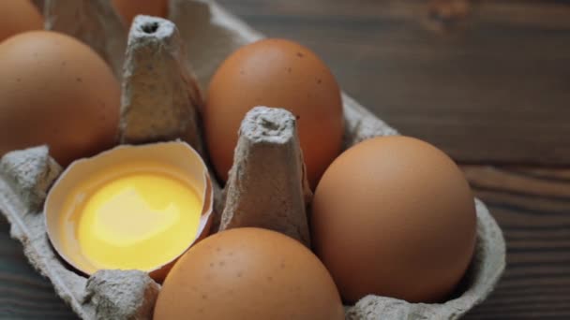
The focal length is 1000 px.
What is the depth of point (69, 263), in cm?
25.5
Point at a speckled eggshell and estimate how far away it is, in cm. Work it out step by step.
Location: (394, 221)
Edges: (347, 152), (446, 296)
Size in pixels = √((446 - 347)² + (296 - 152)²) = 175 px
True size ≈ 4.2 cm
Distance = focal length × true size / size in pixels = 1000 × 4.2 / 175 = 24.0 cm
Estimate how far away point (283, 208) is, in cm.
24.9
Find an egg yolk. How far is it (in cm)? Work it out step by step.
Location: (135, 221)
Edges: (64, 238), (201, 206)
Size in pixels = √((201 - 64)² + (238 - 206)²) = 141 px
True size ≈ 3.7 cm
Distance = focal length × true size / size in pixels = 1000 × 3.7 / 141 = 26.2 cm
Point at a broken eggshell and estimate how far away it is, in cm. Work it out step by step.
Location: (115, 158)
Edges: (46, 216), (205, 167)
Size in pixels = √((205 - 46)² + (216 - 167)²) = 166 px
True size ≈ 4.6 cm
Distance = focal length × true size / size in pixels = 1000 × 4.6 / 166 = 27.7 cm
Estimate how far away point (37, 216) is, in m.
0.266
